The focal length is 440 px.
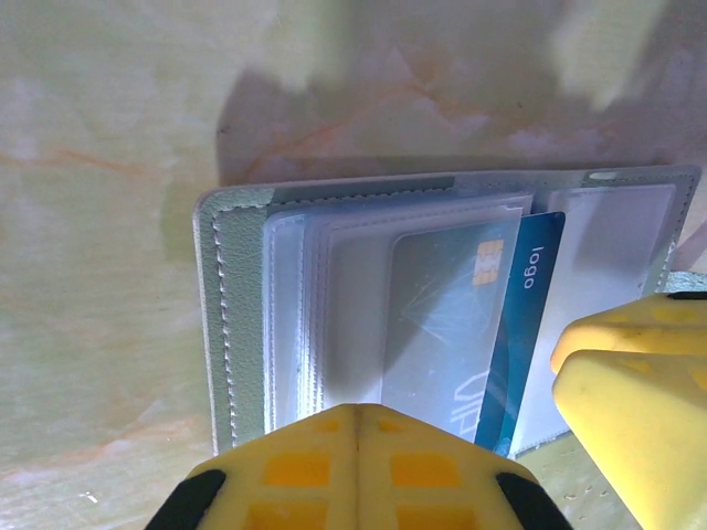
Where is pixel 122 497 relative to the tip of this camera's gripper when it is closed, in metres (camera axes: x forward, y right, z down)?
(0.000, -0.052, 0.022)

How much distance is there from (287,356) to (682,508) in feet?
0.259

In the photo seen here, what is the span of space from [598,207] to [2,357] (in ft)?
0.467

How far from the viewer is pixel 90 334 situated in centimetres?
7.9

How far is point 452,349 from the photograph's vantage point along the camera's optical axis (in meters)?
0.106

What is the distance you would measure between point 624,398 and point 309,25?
0.096m

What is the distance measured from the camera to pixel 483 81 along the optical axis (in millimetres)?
98

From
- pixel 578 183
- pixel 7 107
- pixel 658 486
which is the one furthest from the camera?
pixel 578 183

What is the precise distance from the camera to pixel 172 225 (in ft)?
0.259

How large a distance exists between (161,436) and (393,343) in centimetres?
5.5

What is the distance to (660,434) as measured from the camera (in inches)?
3.24

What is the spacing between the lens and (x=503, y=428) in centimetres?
14.0

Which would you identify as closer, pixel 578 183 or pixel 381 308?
pixel 381 308

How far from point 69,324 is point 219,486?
0.041m

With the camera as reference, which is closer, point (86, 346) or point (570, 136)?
point (86, 346)

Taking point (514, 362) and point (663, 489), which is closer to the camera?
point (663, 489)

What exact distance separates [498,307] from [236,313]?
6.5 cm

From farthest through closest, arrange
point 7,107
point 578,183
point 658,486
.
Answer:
point 578,183
point 658,486
point 7,107

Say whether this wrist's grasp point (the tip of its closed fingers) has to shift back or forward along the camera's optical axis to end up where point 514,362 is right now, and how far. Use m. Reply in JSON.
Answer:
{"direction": "forward", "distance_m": 0.033}

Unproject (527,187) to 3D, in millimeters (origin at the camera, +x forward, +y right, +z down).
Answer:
(111, 45, -20)

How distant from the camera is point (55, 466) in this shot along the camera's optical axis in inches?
3.38

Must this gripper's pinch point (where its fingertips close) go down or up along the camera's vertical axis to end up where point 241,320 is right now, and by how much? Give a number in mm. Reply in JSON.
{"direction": "up", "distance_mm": 19}

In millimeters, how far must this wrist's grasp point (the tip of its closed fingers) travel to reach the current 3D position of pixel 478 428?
53

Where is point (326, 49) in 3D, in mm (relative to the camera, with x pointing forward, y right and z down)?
(80, -5, -40)

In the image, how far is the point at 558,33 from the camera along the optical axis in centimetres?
10.2

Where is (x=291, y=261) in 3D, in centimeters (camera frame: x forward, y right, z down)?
(8.0, -1.2, -0.1)

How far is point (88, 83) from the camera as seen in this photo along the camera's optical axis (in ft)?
0.216
